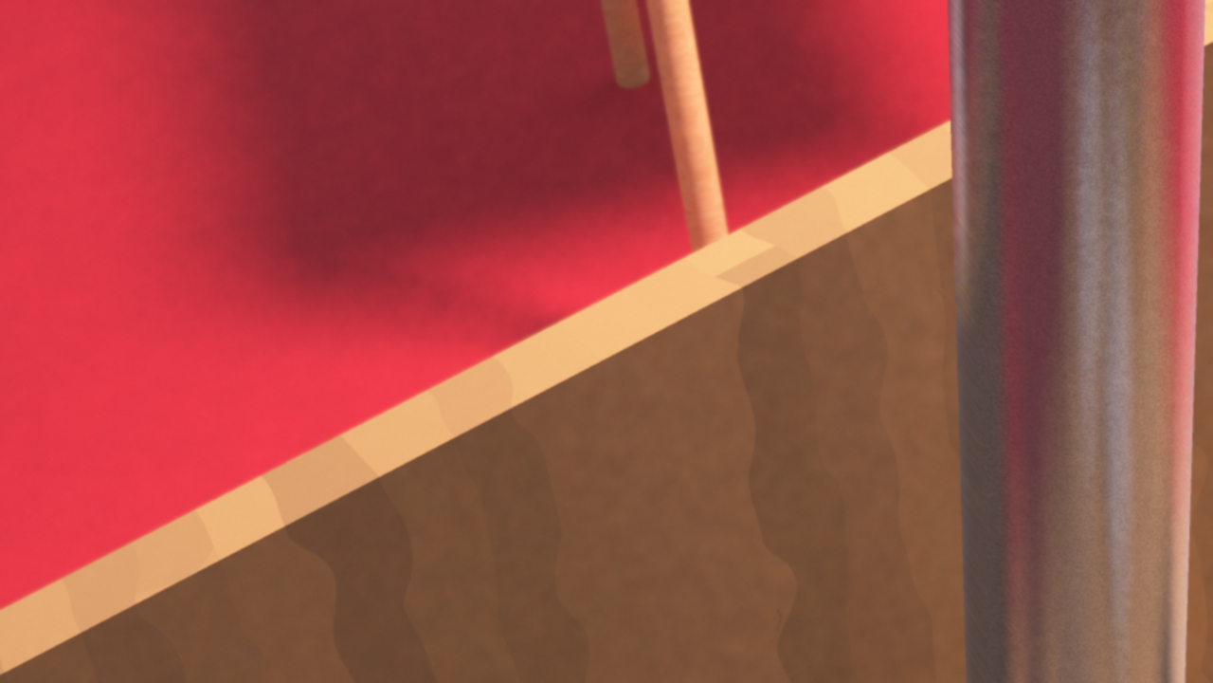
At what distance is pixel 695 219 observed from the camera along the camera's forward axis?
2.381m

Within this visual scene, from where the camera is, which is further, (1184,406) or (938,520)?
(938,520)

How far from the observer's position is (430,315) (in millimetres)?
2564

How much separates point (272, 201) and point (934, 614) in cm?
184.6

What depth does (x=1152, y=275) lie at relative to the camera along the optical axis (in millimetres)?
645

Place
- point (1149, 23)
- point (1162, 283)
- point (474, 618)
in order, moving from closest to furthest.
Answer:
point (1149, 23) → point (1162, 283) → point (474, 618)

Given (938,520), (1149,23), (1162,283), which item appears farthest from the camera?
(938,520)

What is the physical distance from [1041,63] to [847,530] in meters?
0.287

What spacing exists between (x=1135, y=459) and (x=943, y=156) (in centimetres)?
18.7

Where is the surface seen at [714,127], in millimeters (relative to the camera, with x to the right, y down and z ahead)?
(87, -174, 2697)

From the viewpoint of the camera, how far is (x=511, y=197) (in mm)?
2667

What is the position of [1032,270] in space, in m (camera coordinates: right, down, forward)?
(0.083, -0.014, 0.643)

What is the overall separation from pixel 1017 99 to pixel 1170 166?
35 mm

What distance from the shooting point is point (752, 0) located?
9.290 feet

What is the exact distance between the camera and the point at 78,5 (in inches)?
118.13

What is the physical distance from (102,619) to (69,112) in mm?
2152

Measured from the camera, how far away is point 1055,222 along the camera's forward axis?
63.3 cm

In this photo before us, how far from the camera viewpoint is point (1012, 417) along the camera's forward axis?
2.196ft

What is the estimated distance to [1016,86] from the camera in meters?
0.617

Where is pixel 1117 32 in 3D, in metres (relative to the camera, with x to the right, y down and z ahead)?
(0.093, -0.056, 0.606)

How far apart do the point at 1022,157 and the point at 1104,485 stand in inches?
3.28

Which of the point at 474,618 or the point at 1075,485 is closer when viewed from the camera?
the point at 1075,485
